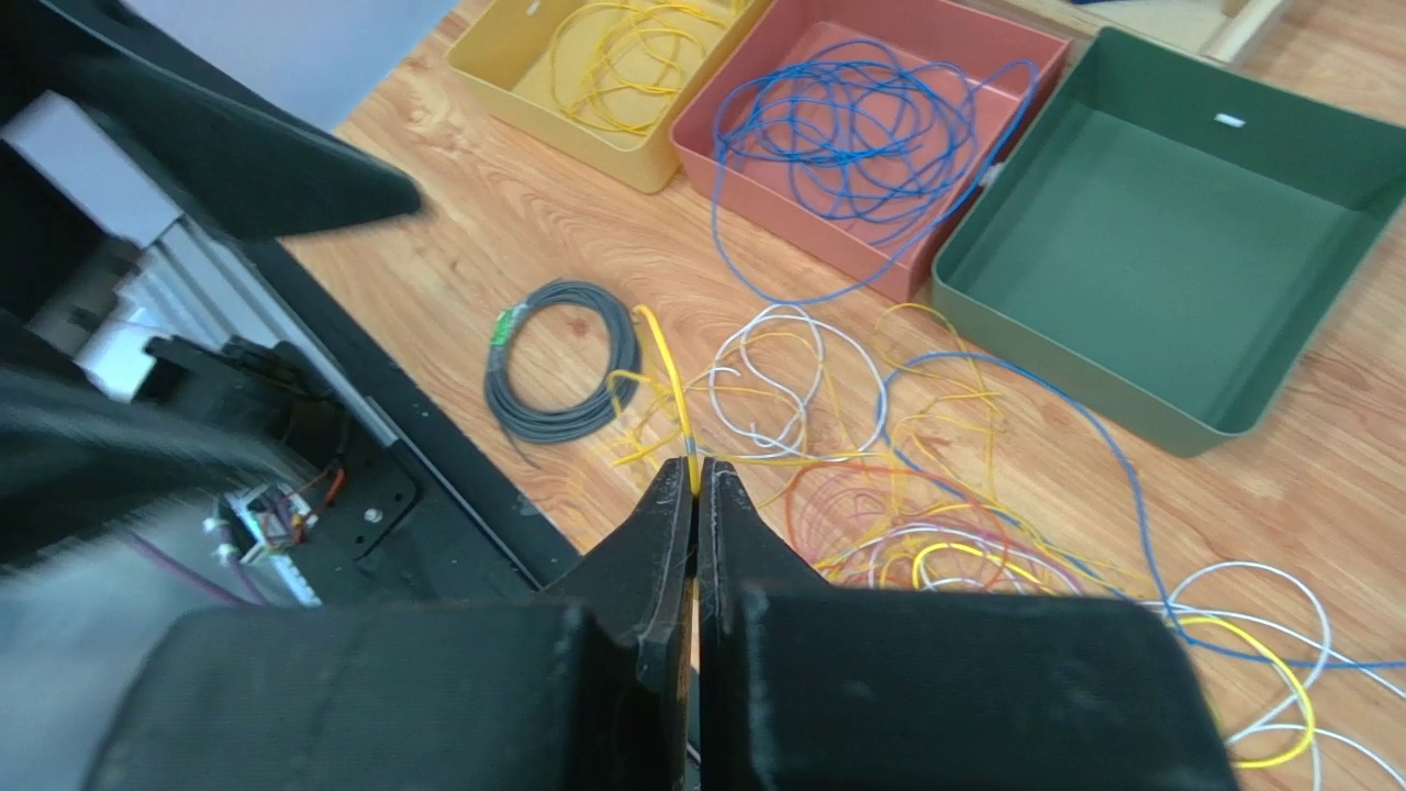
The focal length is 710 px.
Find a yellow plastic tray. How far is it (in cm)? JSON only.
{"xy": [505, 58], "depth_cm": 59.7}
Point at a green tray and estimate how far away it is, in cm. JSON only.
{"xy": [1145, 265], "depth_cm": 44.3}
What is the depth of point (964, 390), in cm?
44.8
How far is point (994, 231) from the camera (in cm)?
47.3
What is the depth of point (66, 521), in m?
0.147
